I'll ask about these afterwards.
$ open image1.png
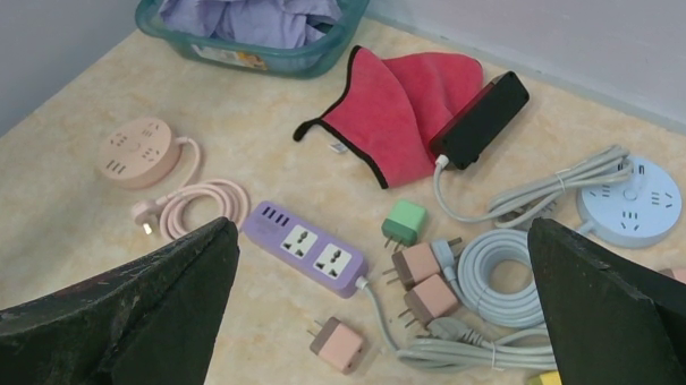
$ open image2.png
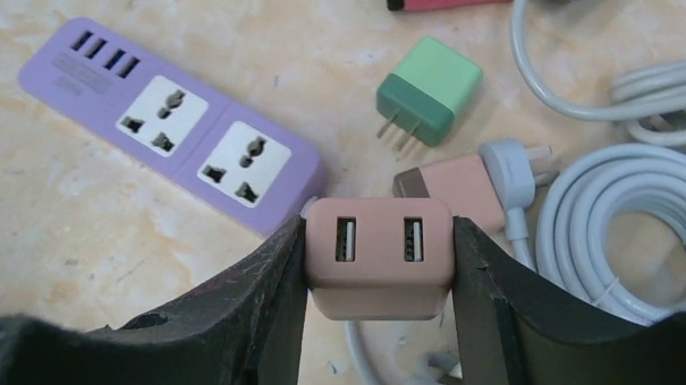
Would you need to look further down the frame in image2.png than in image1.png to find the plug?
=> No
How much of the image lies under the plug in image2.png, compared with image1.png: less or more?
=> More
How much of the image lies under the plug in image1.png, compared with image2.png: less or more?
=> Less
